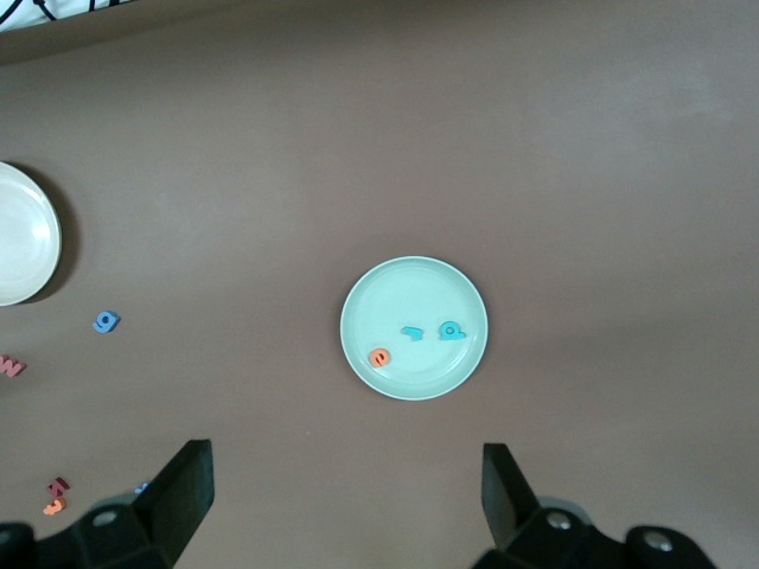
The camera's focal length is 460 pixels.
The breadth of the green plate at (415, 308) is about 19.8 cm.
